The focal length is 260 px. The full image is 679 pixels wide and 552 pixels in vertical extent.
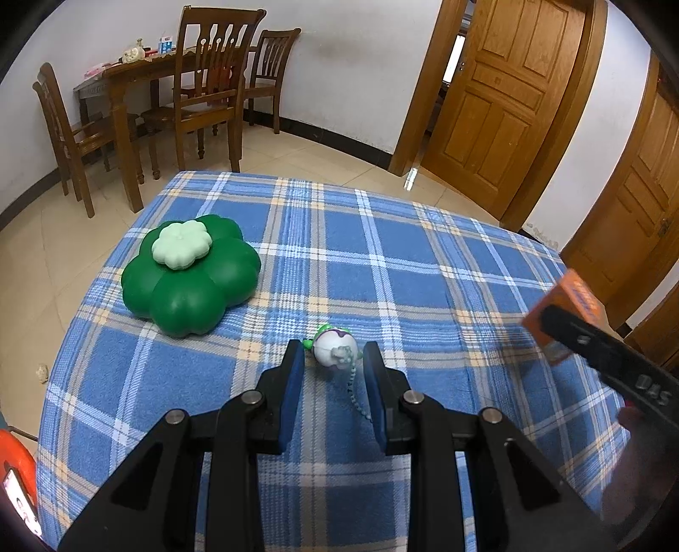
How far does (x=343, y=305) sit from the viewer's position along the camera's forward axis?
0.17 meters

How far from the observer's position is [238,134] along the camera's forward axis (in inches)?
47.27

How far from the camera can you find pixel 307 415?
12.1cm

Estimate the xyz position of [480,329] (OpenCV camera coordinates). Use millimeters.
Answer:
(112, 38, 180)

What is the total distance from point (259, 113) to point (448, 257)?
7.476 feet

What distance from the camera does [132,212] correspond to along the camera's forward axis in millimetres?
974

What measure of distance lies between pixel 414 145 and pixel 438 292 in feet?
5.62

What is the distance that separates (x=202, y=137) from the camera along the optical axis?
129.4 centimetres

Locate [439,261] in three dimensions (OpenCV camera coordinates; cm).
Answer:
(9.4, -1.8, 22.4)

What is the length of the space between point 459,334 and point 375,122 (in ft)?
5.73

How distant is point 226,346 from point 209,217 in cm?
9.2

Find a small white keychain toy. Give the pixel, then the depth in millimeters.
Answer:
[334,349], 115 millimeters

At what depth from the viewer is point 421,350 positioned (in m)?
0.16

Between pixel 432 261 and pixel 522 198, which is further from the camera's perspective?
pixel 522 198

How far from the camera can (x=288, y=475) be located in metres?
0.10

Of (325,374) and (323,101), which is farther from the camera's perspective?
(323,101)

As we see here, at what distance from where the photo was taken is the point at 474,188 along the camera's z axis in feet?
5.43

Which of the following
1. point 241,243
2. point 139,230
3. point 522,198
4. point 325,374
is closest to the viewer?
point 325,374
